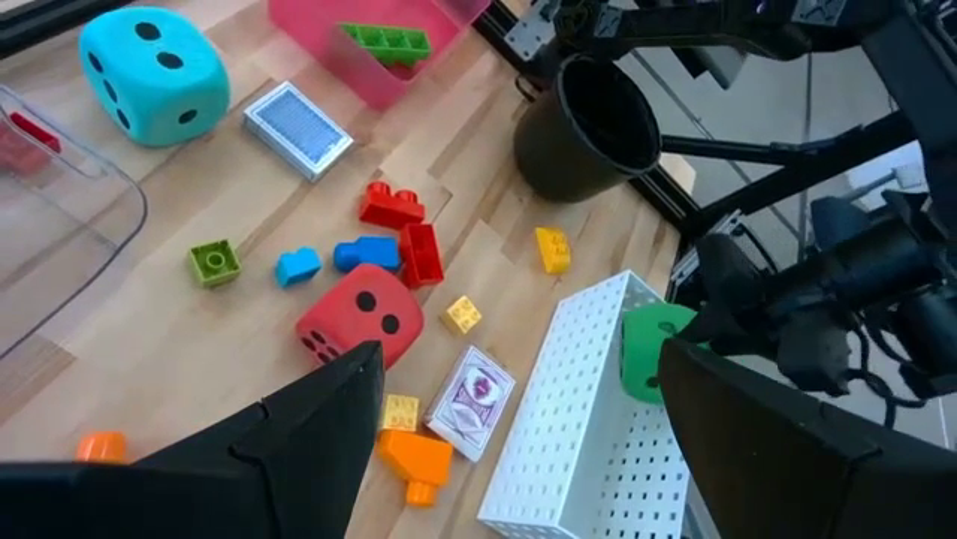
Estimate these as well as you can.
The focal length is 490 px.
1. Work out the vector from the gripper's fingertips to the teal die, giving x, y, z in m along the camera axes x right, y down, z forward.
(-0.265, -0.178, 0.264)
